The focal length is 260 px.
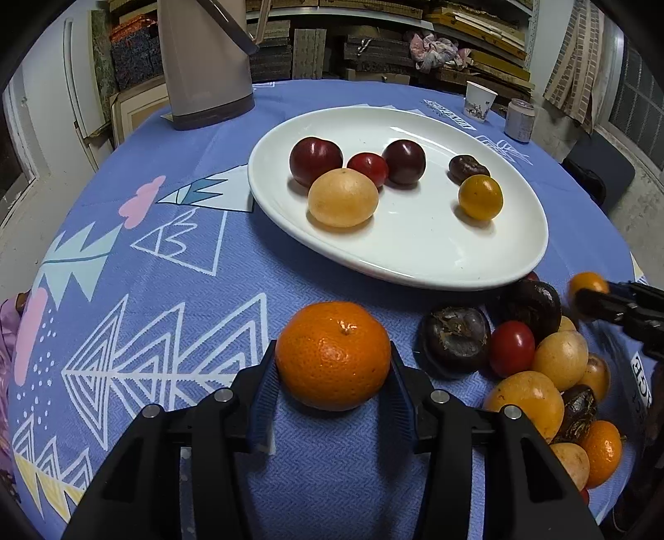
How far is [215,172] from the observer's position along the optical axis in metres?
0.22

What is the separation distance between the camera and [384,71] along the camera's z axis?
0.99m

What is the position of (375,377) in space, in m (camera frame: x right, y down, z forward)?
(0.016, 0.035, 0.090)

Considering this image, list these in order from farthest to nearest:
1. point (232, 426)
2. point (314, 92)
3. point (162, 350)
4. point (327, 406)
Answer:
point (314, 92), point (162, 350), point (327, 406), point (232, 426)

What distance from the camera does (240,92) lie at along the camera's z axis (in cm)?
31.4

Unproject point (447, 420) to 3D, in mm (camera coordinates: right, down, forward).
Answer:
(35, 42, 63)

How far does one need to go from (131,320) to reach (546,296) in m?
0.25

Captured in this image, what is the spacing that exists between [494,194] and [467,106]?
1.433 feet

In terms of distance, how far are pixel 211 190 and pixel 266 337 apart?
157 mm

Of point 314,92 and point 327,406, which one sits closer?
point 327,406

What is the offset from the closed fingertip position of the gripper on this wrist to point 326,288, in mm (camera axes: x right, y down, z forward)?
(-4, -31, 18)

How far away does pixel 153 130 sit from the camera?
0.33 meters

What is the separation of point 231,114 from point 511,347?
460 mm

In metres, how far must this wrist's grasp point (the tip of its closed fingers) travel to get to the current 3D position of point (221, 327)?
0.06

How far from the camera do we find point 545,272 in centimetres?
16.7

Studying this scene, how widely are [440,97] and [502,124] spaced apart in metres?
0.18

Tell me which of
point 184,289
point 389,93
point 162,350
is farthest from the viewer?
point 389,93

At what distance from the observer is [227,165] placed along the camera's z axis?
23.1cm

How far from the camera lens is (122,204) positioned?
198 millimetres

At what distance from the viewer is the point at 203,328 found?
0.13 meters

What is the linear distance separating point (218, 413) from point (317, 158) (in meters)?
0.16

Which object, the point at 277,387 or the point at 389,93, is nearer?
the point at 277,387

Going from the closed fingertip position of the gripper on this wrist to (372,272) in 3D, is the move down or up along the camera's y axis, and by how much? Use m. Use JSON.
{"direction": "up", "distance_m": 0.040}

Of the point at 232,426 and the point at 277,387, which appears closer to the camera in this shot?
the point at 232,426

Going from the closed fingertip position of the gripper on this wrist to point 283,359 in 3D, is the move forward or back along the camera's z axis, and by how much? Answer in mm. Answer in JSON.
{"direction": "back", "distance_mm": 37}

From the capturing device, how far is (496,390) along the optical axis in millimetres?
94

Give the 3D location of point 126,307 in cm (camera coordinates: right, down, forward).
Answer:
(-14.1, 1.7, 13.2)
